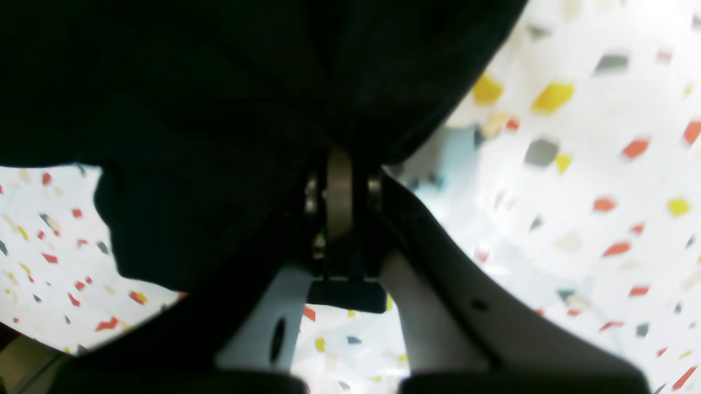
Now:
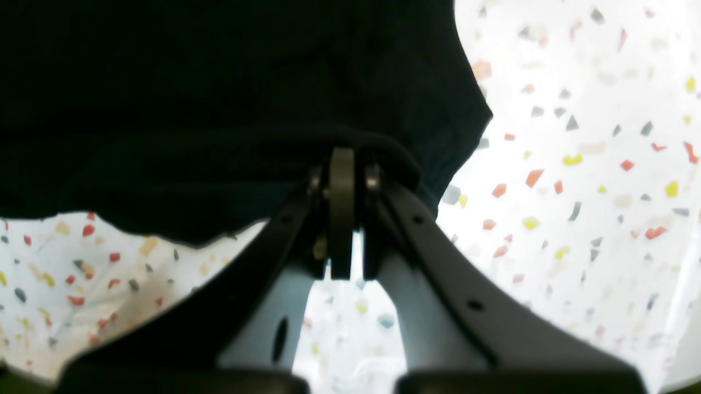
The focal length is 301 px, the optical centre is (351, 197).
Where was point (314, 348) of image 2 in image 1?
[318, 348]
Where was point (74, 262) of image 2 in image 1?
[41, 216]
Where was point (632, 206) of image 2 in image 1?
out of view
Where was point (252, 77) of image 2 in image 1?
out of view
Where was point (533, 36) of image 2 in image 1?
out of view
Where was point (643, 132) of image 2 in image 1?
out of view
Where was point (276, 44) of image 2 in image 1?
out of view
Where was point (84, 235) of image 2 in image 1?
[45, 184]
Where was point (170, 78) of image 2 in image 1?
out of view
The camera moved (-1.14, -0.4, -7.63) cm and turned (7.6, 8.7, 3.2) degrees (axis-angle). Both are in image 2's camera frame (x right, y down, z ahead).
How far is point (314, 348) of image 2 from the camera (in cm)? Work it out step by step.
Same point in image 1: (318, 348)
Lens distortion: small
Corrected for the turn = (318, 348) rotated by (-7.6, -8.7, -3.2) degrees = (277, 410)
Shift in y = 410 - 348 = 62 px
Pixels from centre = 410 - 197 = 213 px
Depth = (focal length * move down - pixels from centre * move ahead) / shift = (301 * (-0.4) - 213 * (-7.63)) / 62 = (-120.4 - (-1625.19)) / 62 = 1504.79 / 62 = 24.3 cm
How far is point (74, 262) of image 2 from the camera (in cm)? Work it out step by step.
Same point in image 1: (41, 216)
Lens distortion: small
Corrected for the turn = (41, 216) rotated by (-7.6, -8.7, -3.2) degrees = (-78, 288)
Shift in x = -78 - 74 = -152 px
Pixels from centre = -78 - 351 = -429 px
Depth = (focal length * move right - pixels from centre * move ahead) / shift = (301 * (-1.14) - (-429) * (-7.63)) / (-152) = (-343.14 - 3273.27) / (-152) = -3616.41 / (-152) = 23.8 cm
